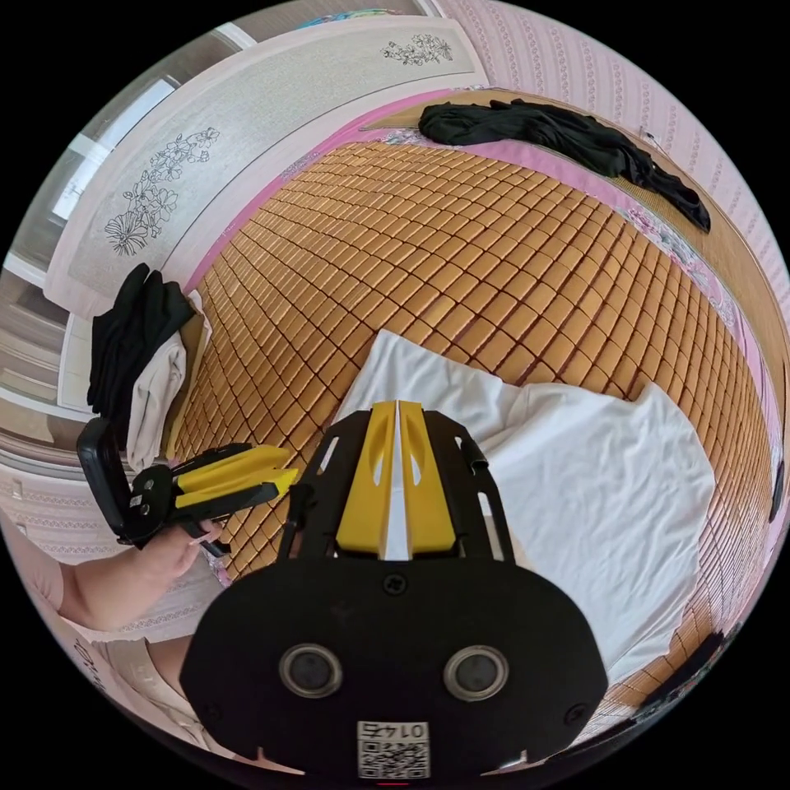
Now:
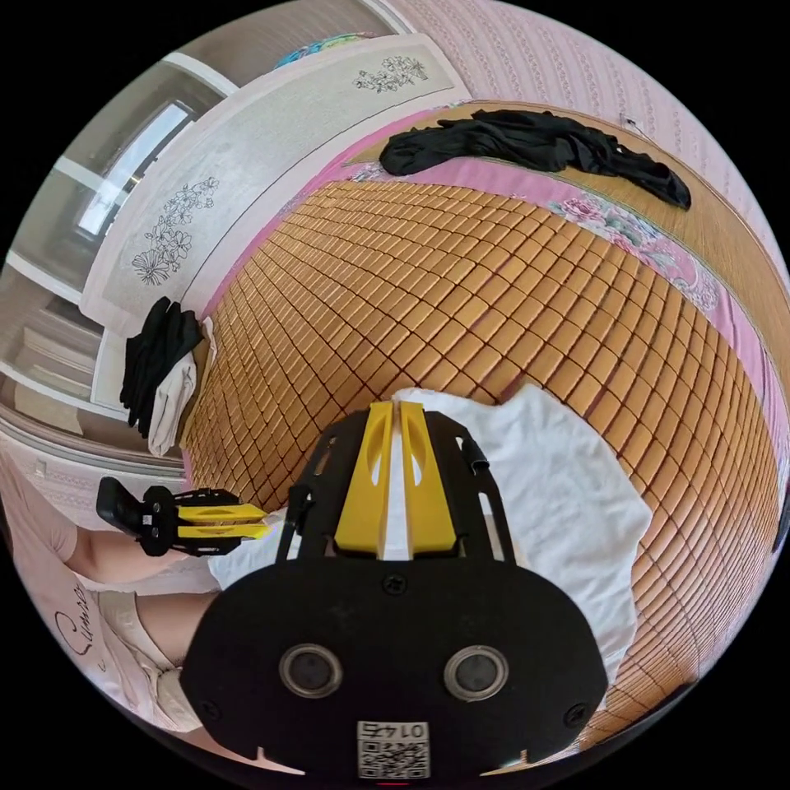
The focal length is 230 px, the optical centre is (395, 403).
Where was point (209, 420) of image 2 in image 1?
[208, 421]
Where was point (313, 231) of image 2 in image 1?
[345, 188]
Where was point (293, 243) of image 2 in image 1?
[316, 200]
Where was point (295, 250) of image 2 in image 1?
[321, 207]
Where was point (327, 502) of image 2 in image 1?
on the gripper
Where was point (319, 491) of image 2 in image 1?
on the gripper
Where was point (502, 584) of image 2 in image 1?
on the gripper
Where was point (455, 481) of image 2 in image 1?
on the gripper
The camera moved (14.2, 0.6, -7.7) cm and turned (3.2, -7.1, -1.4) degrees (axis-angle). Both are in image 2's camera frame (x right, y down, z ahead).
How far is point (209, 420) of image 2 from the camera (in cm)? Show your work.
In image 1: (208, 421)
Lens distortion: too large to triangulate
Depth ~ 38.5 cm
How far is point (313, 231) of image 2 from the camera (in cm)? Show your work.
In image 1: (345, 188)
Lens distortion: too large to triangulate
Depth ~ 40.8 cm
